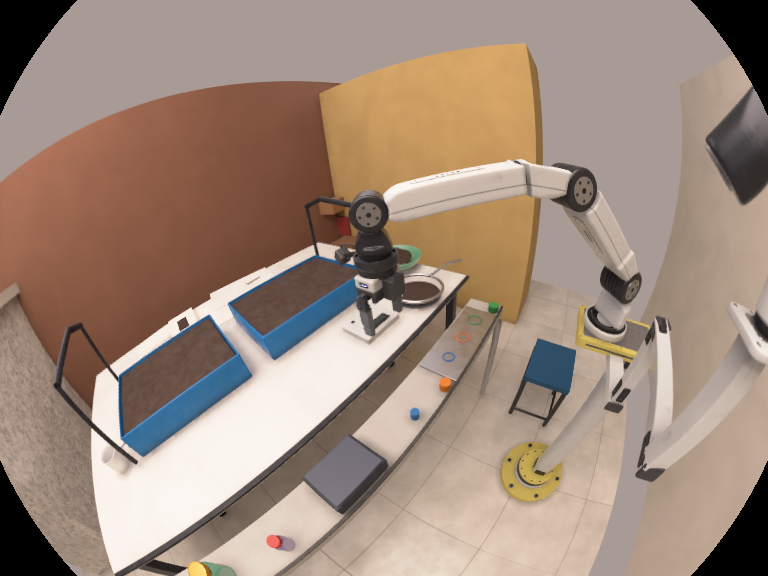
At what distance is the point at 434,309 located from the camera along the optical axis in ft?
4.045

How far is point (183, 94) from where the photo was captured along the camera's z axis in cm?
112.0

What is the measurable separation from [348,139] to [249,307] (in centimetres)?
187.3

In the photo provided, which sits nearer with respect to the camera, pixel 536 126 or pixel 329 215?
pixel 536 126

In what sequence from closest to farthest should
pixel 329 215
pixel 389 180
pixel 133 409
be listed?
1. pixel 133 409
2. pixel 389 180
3. pixel 329 215

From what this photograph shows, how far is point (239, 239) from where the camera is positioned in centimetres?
197.1

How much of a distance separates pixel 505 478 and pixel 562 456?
37.2 centimetres

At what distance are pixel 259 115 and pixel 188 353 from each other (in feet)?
6.667

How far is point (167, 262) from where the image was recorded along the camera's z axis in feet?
4.885

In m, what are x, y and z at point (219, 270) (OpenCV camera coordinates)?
(-1.432, -0.152, 1.886)

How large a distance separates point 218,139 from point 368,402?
7.703ft

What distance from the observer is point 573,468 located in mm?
876

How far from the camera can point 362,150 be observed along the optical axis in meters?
2.153

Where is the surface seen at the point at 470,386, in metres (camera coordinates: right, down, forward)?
(0.584, 0.665, 1.558)

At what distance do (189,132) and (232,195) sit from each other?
2.284 feet

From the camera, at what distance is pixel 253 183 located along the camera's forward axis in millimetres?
1920

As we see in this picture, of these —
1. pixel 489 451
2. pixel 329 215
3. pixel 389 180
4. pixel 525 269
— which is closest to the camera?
pixel 489 451

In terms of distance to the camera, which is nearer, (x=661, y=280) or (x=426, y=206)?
(x=426, y=206)

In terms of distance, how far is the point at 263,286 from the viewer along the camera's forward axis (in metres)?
1.397

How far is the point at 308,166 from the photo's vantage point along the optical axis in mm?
2309

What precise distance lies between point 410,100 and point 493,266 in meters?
1.498

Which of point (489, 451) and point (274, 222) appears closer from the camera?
point (489, 451)

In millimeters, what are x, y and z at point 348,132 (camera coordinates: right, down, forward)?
(-346, -1514, 2136)
